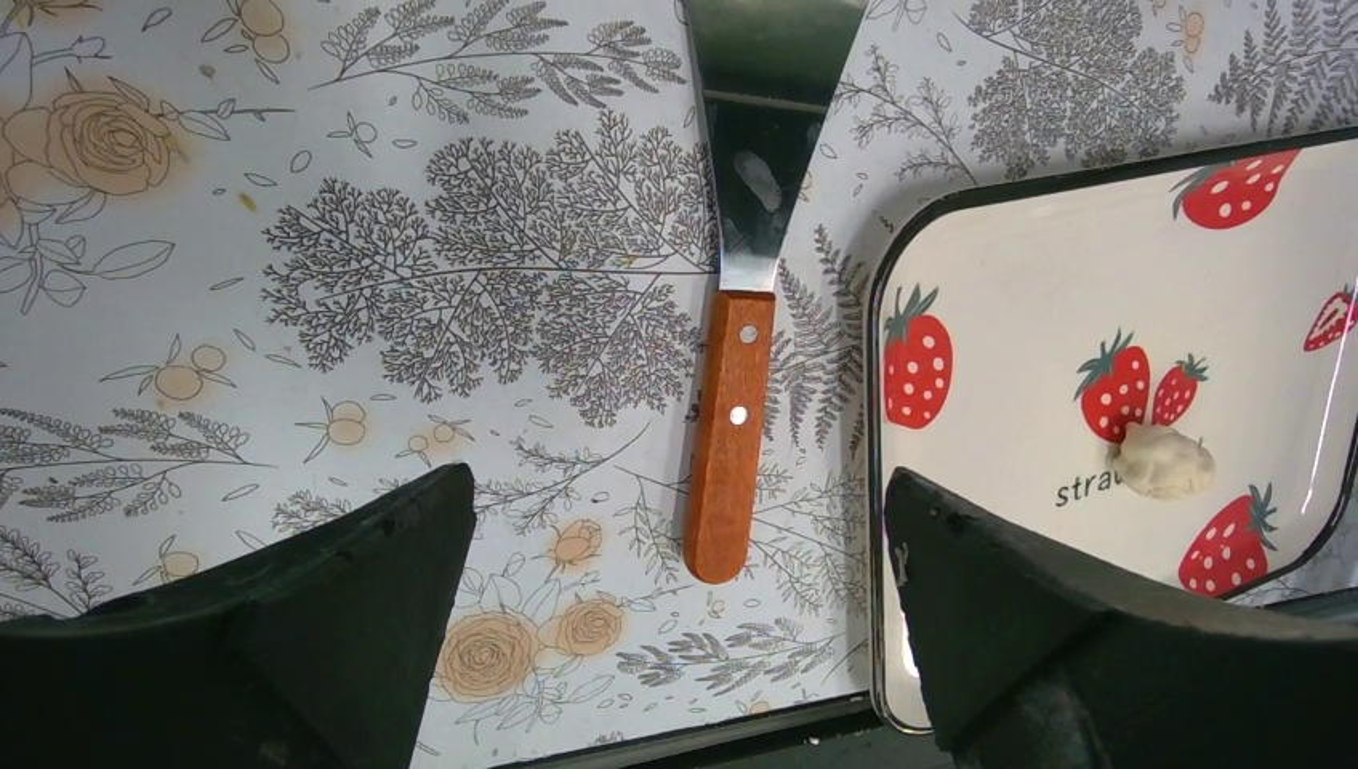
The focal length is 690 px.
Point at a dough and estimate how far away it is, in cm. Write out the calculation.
Pixel: (1161, 463)
Endpoints: (1122, 446), (1209, 485)
Apparent size = sqrt((1209 - 1122)**2 + (485 - 446)**2) = 95 px
Physical size ~ 4.7 cm
Distance = focal length * physical size / apparent size = 690 * 4.7 / 95 = 34.1 cm
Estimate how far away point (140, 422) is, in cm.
20.1
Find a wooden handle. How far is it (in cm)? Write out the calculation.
Pixel: (742, 311)
Endpoints: (712, 582), (744, 293)
Apparent size = sqrt((744 - 712)**2 + (582 - 293)**2) = 291 px
Physical size ~ 11.4 cm
Distance = focal length * physical size / apparent size = 690 * 11.4 / 291 = 27.0 cm
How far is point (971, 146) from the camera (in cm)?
27.6
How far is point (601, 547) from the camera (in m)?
0.269
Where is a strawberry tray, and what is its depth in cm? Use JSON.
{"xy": [1100, 300], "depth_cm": 32.2}
